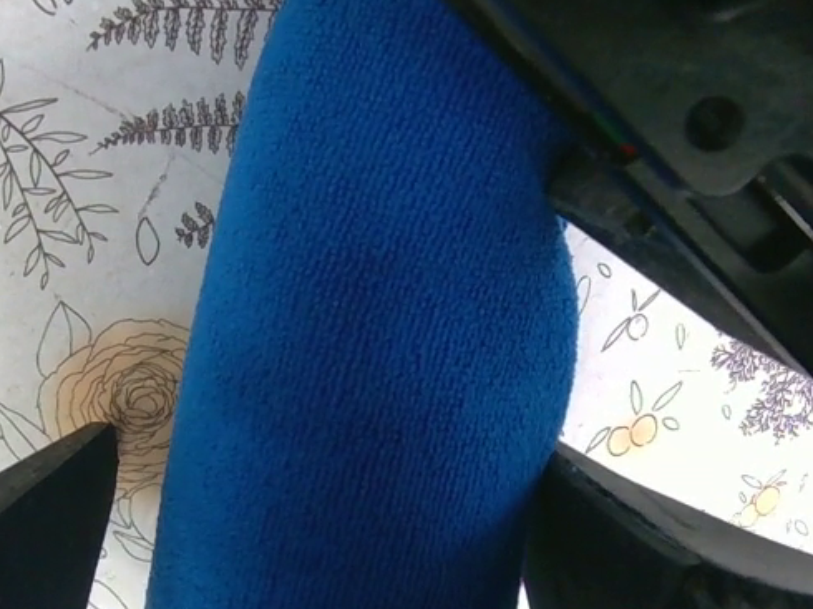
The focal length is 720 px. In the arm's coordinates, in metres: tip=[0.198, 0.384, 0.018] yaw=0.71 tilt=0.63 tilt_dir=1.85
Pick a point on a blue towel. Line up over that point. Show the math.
Blue towel: pixel (382, 357)
Going straight down, the gripper lands at: (304, 420)
Error right in the image: about 0.000 m
Error up in the image: about 0.029 m
Image right, in the arm's axes = (cos(yaw), sin(yaw)) = (cos(0.71), sin(0.71)) = (0.758, 0.652)
Image up, in the arm's axes = (-sin(yaw), cos(yaw)) = (-0.652, 0.758)
Move = error right * image right + error up * image up = 0.000 * (0.758, 0.652) + 0.029 * (-0.652, 0.758) = (-0.019, 0.022) m
Goal = tip + move = (0.198, 0.384) + (-0.019, 0.022) = (0.179, 0.406) m
Distance to move = sqrt((-0.019)^2 + 0.022^2) = 0.029 m
Already lined up (within 0.02 m)? 0.029 >= 0.02, so no
